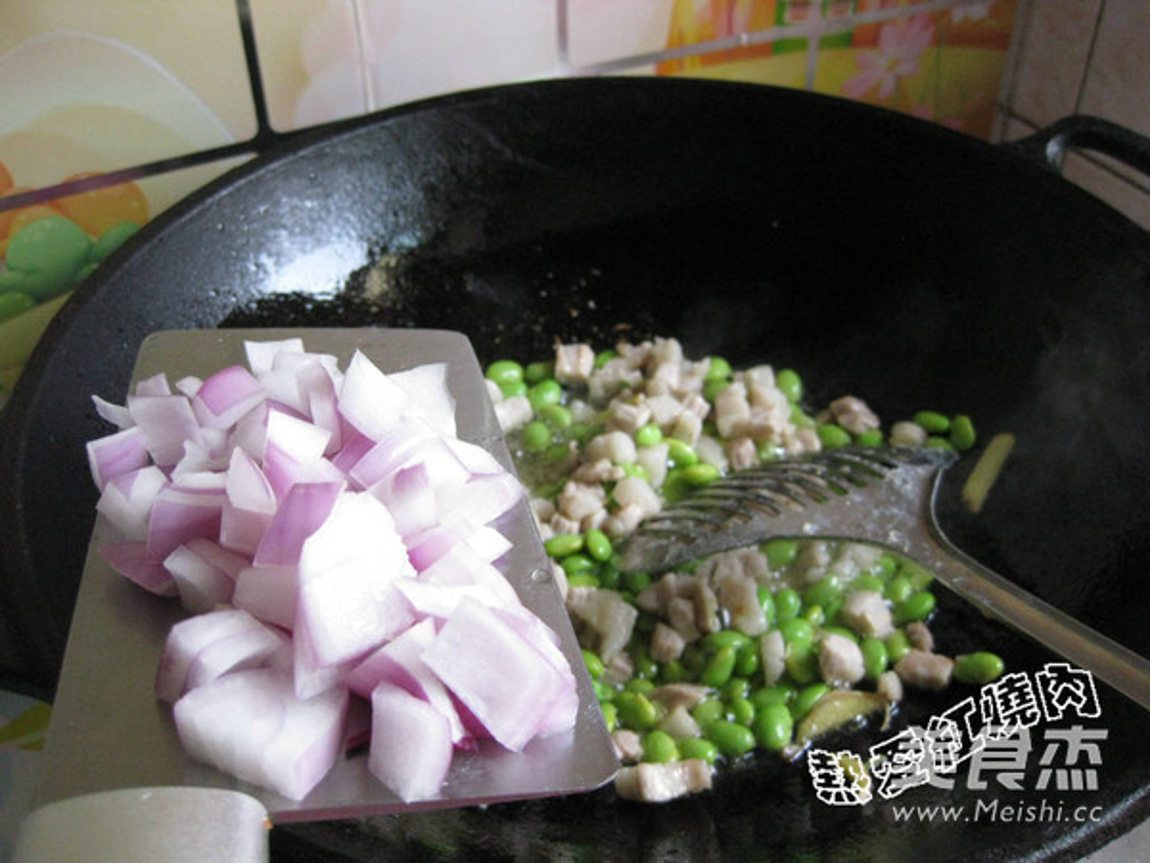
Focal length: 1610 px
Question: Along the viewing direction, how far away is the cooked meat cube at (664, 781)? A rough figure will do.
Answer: 39 centimetres.

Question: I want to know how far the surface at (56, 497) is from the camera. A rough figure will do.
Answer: 38 centimetres.

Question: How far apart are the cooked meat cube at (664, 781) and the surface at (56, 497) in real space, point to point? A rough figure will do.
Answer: 16 centimetres.

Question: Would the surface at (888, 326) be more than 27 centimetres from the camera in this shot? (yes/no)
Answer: Yes.

